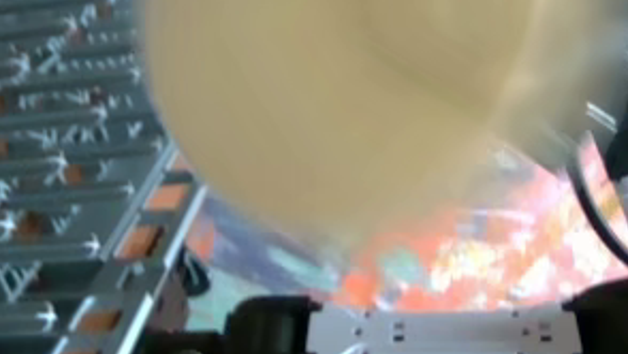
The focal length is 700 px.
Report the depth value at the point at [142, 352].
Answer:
Depth: 55.3 centimeters.
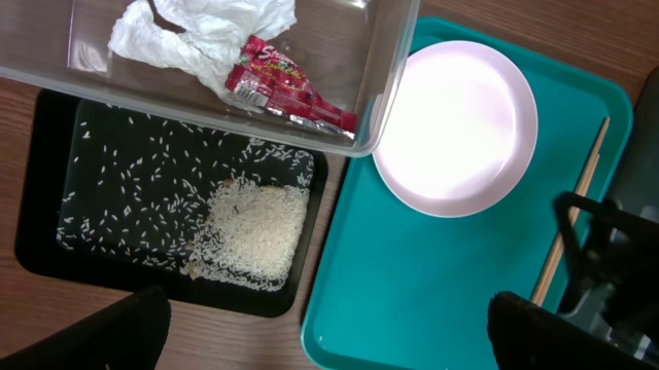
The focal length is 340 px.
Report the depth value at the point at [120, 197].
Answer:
Depth: 34.7 centimeters.
